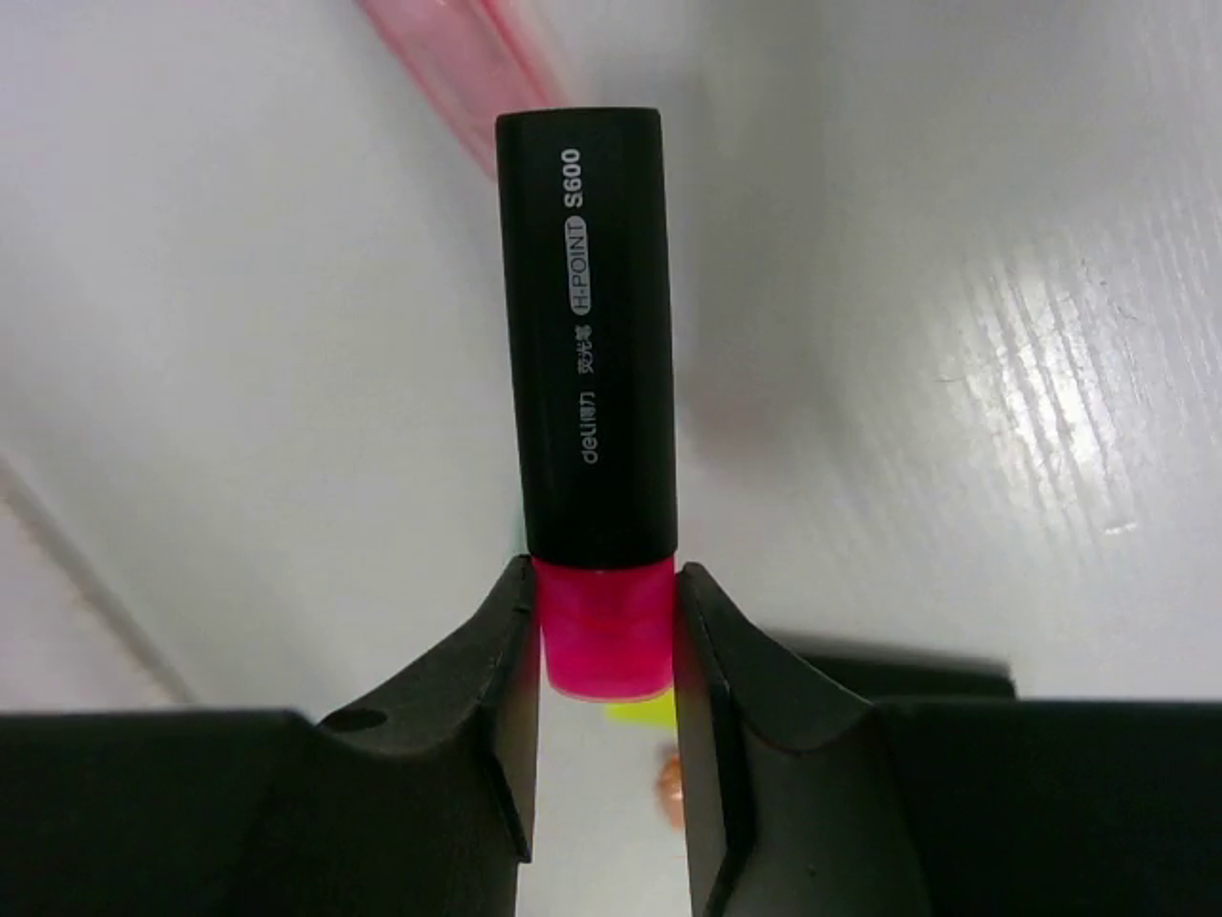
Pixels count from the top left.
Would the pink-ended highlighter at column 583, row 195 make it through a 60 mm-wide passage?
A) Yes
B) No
A
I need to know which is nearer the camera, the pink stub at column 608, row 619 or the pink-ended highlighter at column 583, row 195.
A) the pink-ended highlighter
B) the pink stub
A
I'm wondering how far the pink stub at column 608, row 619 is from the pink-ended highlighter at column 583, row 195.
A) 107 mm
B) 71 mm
B
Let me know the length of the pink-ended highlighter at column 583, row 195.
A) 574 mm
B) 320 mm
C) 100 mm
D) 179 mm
C
